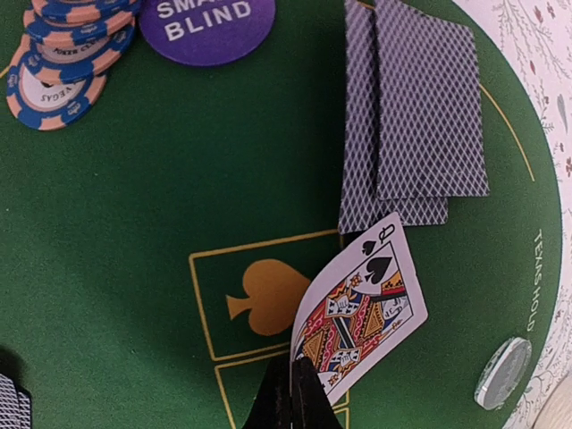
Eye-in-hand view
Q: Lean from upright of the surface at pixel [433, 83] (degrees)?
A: about 89 deg
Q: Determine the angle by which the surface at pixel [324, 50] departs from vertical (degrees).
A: about 90 deg
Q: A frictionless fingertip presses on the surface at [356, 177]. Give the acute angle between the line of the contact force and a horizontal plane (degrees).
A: about 82 deg
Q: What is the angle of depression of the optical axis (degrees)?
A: about 71 deg
